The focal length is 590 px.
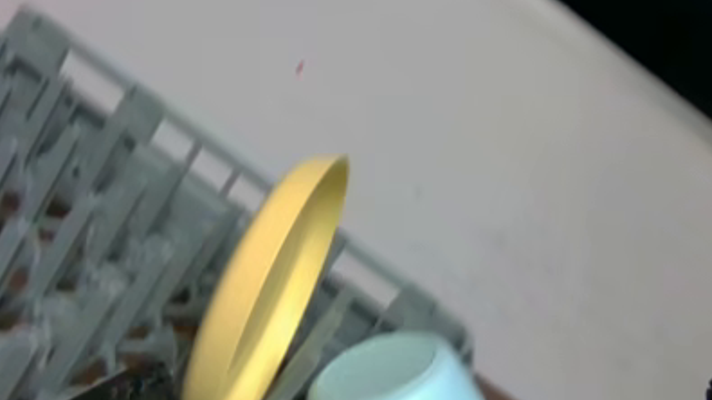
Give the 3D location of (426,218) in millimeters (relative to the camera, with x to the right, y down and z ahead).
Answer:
(78, 21, 637)

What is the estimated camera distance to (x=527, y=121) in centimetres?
59.2

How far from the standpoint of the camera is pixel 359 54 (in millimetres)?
612

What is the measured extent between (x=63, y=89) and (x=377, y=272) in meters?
0.30

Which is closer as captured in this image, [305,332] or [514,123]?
[305,332]

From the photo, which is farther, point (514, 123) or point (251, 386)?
point (514, 123)

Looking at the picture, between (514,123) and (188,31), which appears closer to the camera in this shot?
(514,123)

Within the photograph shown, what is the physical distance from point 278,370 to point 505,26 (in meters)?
0.39

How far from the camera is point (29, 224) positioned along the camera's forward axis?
0.32 metres

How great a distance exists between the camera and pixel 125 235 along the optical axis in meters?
0.47

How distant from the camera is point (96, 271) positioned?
1.424 ft

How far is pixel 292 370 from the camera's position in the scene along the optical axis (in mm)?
377

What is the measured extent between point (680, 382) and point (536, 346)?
17.2 cm

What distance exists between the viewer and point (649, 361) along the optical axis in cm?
62.8

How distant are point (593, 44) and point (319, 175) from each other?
38.8 centimetres

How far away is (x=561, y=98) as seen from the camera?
0.58m

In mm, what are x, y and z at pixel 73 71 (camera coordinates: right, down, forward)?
(-262, -121, 587)

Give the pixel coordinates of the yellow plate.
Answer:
(269, 307)
